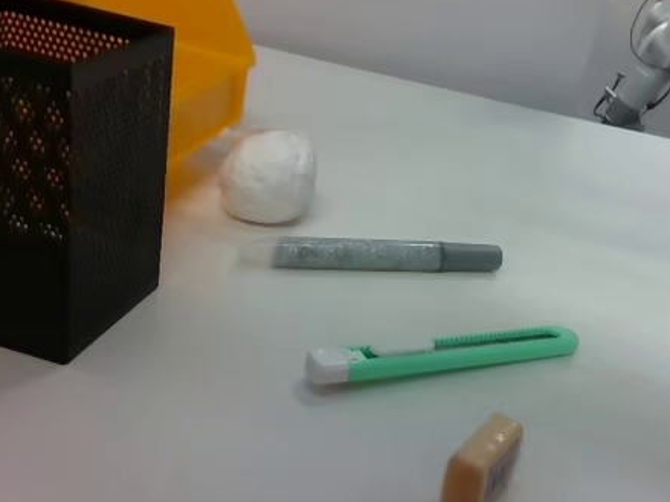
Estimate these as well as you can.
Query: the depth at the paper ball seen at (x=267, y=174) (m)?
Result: approximately 0.453m
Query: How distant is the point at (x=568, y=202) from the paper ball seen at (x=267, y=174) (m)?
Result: approximately 0.216m
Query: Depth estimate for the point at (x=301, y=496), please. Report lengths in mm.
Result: approximately 291mm
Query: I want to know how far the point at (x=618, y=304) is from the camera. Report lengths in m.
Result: approximately 0.452m
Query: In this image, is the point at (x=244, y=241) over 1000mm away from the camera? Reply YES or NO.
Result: NO
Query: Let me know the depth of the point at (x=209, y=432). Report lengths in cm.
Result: approximately 31.4cm
